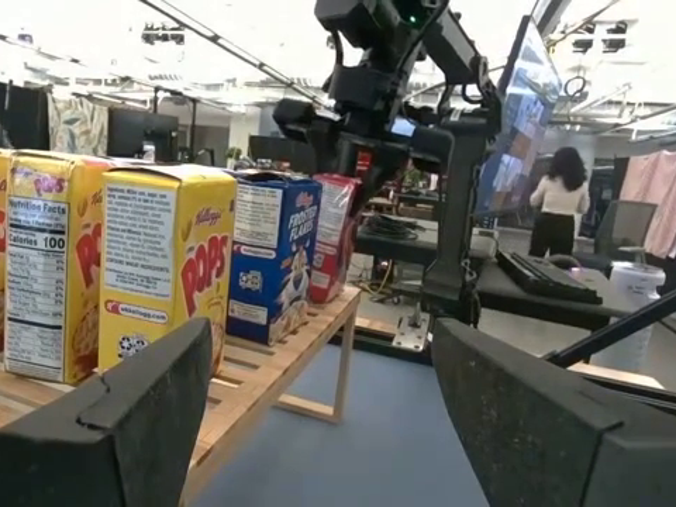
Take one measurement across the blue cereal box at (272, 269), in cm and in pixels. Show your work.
Actual size ≈ 12.2 cm
Opposite edges: (269, 342), (278, 174)
Size in pixels = √((278 − 269)² + (342 − 174)²) = 168 px
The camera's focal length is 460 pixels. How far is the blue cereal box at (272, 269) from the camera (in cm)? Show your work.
Depth = focal length × actual size ÷ size in pixels = 460 × 12.2 ÷ 168 = 33.4 cm
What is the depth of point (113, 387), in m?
0.07
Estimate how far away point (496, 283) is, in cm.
114.9
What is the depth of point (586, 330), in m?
1.03
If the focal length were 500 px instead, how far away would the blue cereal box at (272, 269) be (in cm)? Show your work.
Depth = focal length × actual size ÷ size in pixels = 500 × 12.2 ÷ 168 = 36.3 cm
